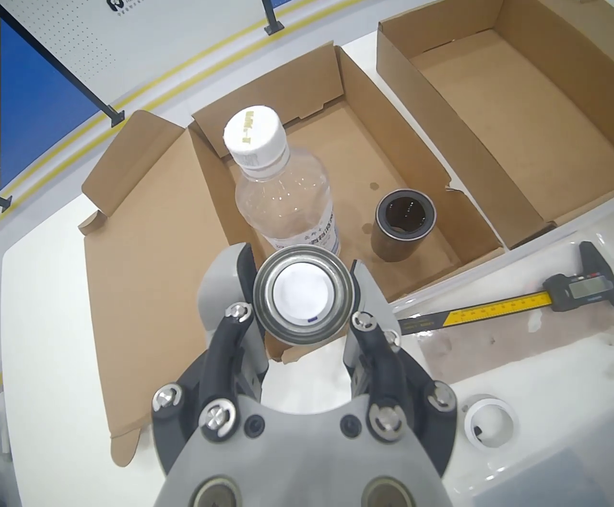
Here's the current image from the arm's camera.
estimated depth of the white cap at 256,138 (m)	0.107
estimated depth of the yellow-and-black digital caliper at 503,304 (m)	0.217
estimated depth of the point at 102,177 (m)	0.309
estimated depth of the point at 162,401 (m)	0.069
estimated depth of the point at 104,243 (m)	0.344
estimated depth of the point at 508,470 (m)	0.187
